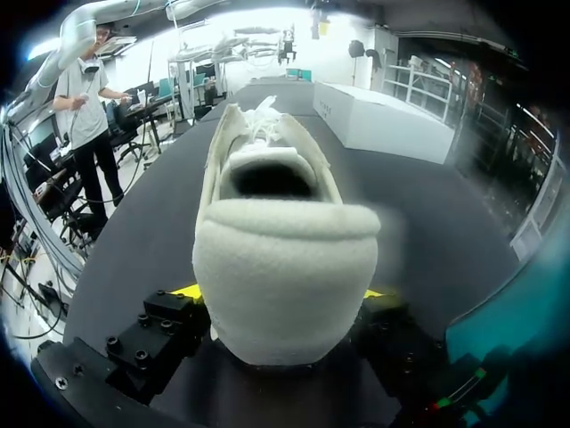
<question>Camera-to-surface at <426, 308> range? No need to be exact.</question>
<answer>Roughly 11 cm</answer>
<question>Checking: how far is the surface at <366, 126> from my camera right now? No need to be exact.</question>
<answer>Roughly 29 cm</answer>
<question>What's the range from the camera to the surface at <287, 178>? No need to be exact.</question>
<answer>Roughly 11 cm</answer>
<question>How far does the surface at <401, 95> lie from the point of view of this shot? No need to be exact.</question>
<answer>Roughly 303 cm</answer>
<question>What's the z-distance of the surface at <386, 135> from the camera? No need to be exact.</question>
<answer>Roughly 30 cm</answer>
<question>Next, the distance between the surface at <287, 178> and the surface at <298, 226>. No need to be exact.</question>
<answer>Roughly 6 cm</answer>
<question>Relative to the camera, is the surface at <298, 226> farther off than the surface at <419, 200>?</question>
<answer>No</answer>
